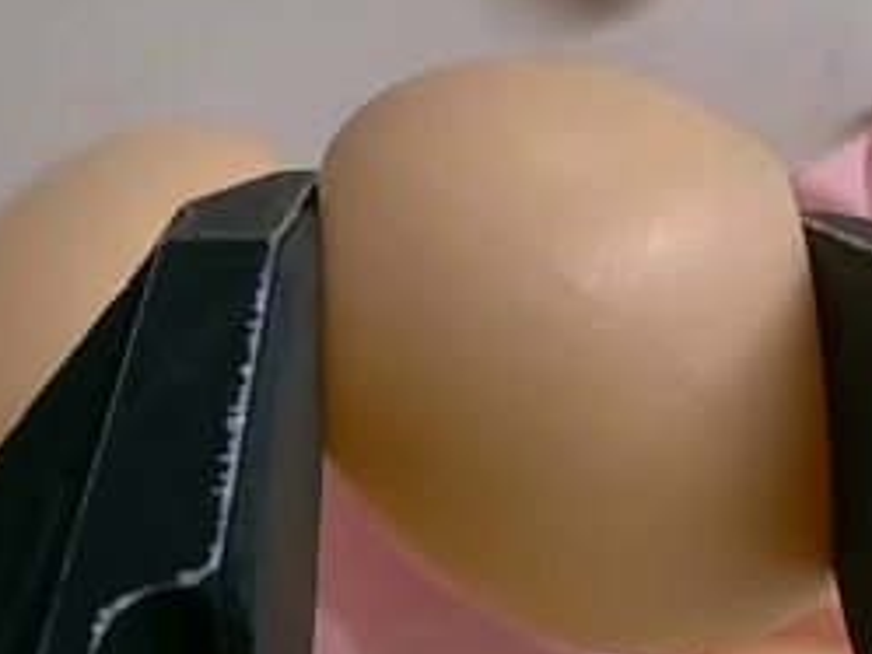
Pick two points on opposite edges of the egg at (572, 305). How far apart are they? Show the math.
True span ≈ 4.1 cm
Edges: (568, 63), (579, 647)
Apparent span = √((579 − 568)² + (647 − 63)²) = 584 px
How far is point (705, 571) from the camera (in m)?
0.089
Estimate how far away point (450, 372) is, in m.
0.089
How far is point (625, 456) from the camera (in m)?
0.086
